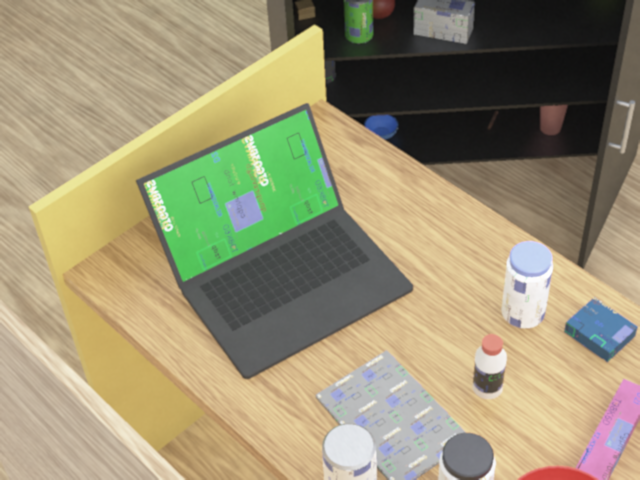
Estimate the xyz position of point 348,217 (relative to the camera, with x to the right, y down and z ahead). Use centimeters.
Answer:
(4.9, -3.9, 198.7)

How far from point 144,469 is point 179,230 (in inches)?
24.53

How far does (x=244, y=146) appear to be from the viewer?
6.223ft

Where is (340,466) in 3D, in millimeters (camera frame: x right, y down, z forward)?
(28, 304, 1551)

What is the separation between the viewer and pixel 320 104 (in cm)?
220.3

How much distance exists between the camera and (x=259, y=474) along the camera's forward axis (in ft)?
7.946

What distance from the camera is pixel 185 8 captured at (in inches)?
138.13

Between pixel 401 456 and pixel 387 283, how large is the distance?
0.323 m

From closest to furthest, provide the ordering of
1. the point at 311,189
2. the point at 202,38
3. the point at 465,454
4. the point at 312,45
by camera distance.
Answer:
the point at 465,454 < the point at 311,189 < the point at 312,45 < the point at 202,38

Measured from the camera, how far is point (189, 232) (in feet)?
6.180

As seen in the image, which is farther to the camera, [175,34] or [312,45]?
[175,34]

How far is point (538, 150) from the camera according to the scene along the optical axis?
3.019m

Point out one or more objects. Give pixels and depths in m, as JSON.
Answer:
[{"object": "box", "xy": [600, 329], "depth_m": 1.786}, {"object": "jar", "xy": [527, 284], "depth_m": 1.740}]

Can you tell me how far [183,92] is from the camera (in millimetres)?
3249

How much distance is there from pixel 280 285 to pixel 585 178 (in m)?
1.318

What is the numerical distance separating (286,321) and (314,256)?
0.142 metres

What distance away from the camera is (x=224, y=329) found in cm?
183.7

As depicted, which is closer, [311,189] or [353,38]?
[311,189]
